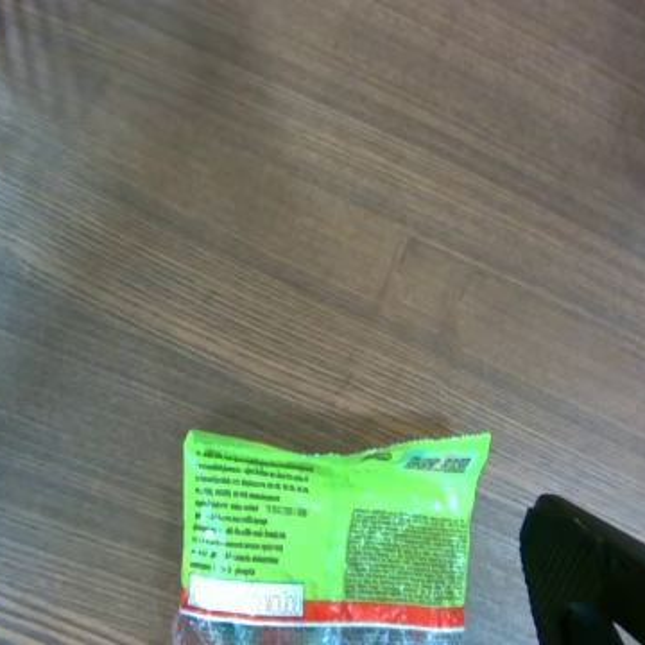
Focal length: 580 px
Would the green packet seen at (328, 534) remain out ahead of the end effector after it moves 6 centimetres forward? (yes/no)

Yes

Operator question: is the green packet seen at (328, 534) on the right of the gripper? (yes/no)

Yes

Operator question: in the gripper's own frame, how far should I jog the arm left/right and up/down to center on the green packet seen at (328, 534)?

3.8 centimetres to the right / 11.3 centimetres down

